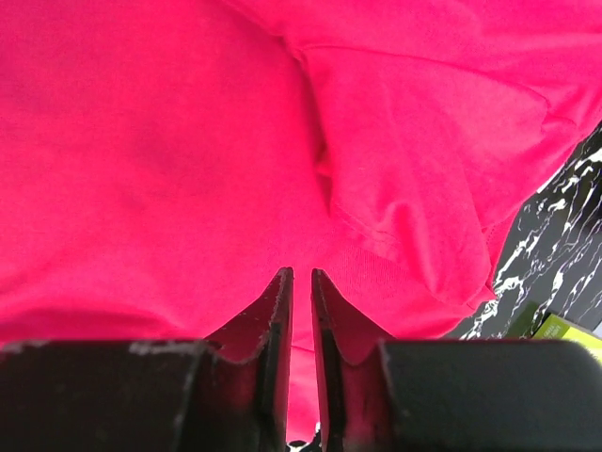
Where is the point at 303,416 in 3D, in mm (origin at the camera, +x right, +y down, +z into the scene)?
(-1, 135, 266)

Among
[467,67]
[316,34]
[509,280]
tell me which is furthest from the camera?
[509,280]

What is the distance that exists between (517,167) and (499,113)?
42 mm

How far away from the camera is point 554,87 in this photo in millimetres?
220

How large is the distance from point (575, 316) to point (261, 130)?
0.453 meters

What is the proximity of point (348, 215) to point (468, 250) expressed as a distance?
8.4 centimetres

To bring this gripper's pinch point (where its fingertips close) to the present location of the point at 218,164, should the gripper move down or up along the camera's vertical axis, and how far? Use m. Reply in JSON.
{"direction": "up", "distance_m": 0.049}

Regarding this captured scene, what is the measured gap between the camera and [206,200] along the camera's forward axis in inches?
6.65

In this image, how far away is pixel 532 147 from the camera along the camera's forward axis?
0.231m

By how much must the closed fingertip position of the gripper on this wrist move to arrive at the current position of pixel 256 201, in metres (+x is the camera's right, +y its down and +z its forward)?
(-0.022, -0.033, 0.030)

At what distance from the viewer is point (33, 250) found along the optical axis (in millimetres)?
148

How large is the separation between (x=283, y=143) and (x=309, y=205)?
0.037 meters

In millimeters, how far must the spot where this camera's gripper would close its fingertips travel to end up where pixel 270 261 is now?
52

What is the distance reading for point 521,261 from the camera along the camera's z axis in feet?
1.051

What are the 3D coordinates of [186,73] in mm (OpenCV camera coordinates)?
(-46, -61, 144)

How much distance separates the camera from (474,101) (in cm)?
20.3

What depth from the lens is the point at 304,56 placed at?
5.96 inches

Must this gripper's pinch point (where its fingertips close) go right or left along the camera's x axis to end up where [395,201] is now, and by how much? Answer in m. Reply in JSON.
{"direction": "right", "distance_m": 0.049}

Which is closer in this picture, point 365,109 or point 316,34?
point 316,34

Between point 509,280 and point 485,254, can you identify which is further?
point 509,280

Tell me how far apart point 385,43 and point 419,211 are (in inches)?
3.35

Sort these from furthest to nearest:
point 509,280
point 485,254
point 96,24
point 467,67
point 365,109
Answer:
point 509,280 → point 485,254 → point 467,67 → point 365,109 → point 96,24

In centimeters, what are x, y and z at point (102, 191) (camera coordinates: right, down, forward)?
(-8.3, -1.6, 15.1)

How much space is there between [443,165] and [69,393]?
20.4 cm

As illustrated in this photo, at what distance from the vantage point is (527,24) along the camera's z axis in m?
0.191

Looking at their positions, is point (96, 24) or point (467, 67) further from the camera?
point (467, 67)

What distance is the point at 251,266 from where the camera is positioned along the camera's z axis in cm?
19.5
